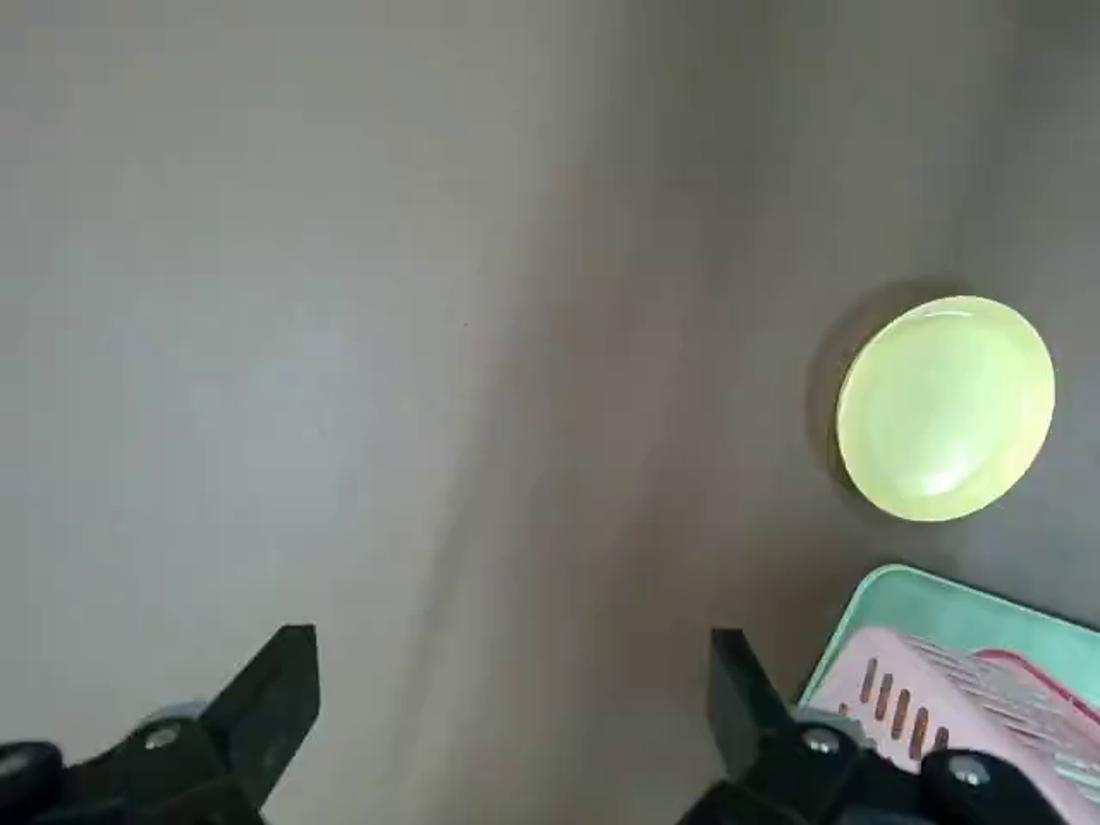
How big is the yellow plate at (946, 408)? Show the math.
Physical size ≈ 18.8 cm
Opposite edges: (859, 493), (1029, 323)
Apparent size = √((1029 − 859)² + (493 − 323)²) = 240 px
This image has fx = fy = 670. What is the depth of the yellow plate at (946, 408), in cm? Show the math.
Distance from the camera = focal length × physical size / apparent size = 670 × 18.8 / 240 = 52.5 cm
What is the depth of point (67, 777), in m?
0.096
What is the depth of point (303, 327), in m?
0.484
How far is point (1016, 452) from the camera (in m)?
0.553
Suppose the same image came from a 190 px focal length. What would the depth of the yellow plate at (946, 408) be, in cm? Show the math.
Distance from the camera = focal length × physical size / apparent size = 190 × 18.8 / 240 = 14.9 cm
